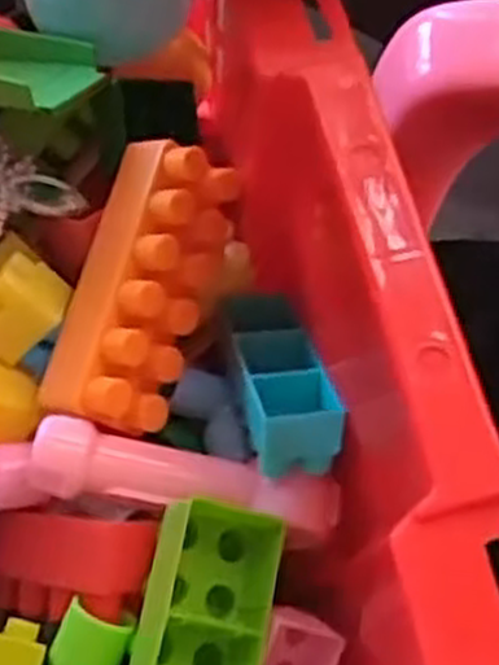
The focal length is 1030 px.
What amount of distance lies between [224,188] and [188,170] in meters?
0.017

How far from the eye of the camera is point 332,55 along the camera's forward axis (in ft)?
0.883

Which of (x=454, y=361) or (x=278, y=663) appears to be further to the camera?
(x=278, y=663)

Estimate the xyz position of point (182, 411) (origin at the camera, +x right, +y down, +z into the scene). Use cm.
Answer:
(-2.1, 2.4, 33.7)

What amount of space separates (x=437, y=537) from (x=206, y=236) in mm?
130

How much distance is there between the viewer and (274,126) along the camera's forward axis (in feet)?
0.990

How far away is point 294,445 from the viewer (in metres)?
0.295

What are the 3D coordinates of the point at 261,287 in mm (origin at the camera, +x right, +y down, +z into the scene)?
(4, -16, 352)

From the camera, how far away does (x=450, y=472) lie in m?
0.229

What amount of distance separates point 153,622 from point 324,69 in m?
0.156

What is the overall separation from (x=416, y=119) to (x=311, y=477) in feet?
0.621

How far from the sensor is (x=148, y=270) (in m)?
0.309

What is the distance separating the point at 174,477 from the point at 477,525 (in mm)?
105

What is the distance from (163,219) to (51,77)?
2.90 inches

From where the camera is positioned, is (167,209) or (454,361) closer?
(454,361)

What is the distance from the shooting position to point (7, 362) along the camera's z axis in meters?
0.324

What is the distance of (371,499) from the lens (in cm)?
30.6

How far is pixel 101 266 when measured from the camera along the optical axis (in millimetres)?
316

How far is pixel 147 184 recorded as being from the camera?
31.7 centimetres

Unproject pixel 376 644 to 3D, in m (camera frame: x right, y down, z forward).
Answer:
(0.035, 0.084, 0.292)
